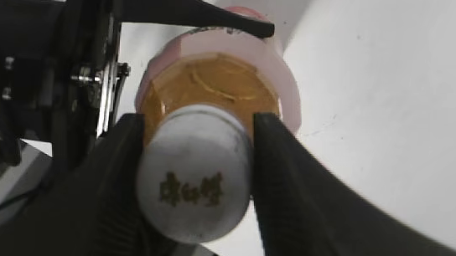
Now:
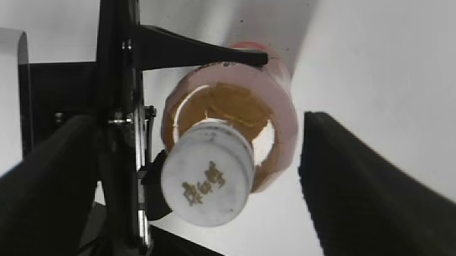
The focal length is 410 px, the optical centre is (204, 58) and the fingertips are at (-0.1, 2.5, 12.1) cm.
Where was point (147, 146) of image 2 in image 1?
[114, 108]
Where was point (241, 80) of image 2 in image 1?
[246, 54]
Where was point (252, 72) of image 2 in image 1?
[258, 45]
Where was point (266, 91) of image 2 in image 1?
[272, 70]
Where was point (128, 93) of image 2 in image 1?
[101, 45]
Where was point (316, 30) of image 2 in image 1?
[319, 7]
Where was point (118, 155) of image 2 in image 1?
[78, 115]
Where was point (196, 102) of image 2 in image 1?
[188, 73]
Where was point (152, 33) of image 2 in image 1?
out of view
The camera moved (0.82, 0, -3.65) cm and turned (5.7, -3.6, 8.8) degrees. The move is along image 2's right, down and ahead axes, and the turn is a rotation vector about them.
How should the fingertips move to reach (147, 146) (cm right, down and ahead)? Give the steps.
Match in image 1: (114, 108)
Lens distortion: small
Corrected for the turn = (114, 108) rotated by (-5.7, 3.6, -8.8) degrees = (151, 161)
Disparity in y = 161 - 146 = 15 px
Pixels from centre = 161 - 58 = 103 px
Depth = (focal length * move down - pixels from centre * move ahead) / disparity = (410 * 0 - 103 * (-3.65)) / 15 = (0 - (-375.95)) / 15 = 375.95 / 15 = 25.1 cm
Right of the camera = (x - centre x) * depth / focal length = (147 - 204) * 25.1 / 410 = -3.5 cm
Down from the camera = (y - centre y) * depth / focal length = (146 - 58) * 25.1 / 410 = 5.4 cm
Offset = (right, down, depth) - fingertips = (-3.5, 5.4, 25.1) - (-0.1, 2.5, 12.1) = (-3.4, 2.9, 13.0) cm
Between the fingers? no
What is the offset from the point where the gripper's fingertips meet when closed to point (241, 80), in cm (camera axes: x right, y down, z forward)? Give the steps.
Match in image 1: (246, 54)
Lens distortion: small
Corrected for the turn = (246, 54) rotated by (-5.7, 3.6, -8.8) degrees = (274, 86)
Disparity in x = 274 - 241 = 33 px
Pixels from centre = 274 - 204 = 70 px
Depth = (focal length * move right - pixels from centre * move ahead) / disparity = (410 * 0.82 - 70 * (-3.65)) / 33 = (336.2 - (-255.5)) / 33 = 591.7 / 33 = 17.9 cm
Right of the camera = (x - centre x) * depth / focal length = (241 - 204) * 17.9 / 410 = 1.6 cm
Down from the camera = (y - centre y) * depth / focal length = (80 - 58) * 17.9 / 410 = 1.0 cm
Offset = (right, down, depth) - fingertips = (1.6, 1.0, 17.9) - (-0.1, 2.5, 12.1) = (1.7, -1.5, 5.8) cm
Between the fingers? no
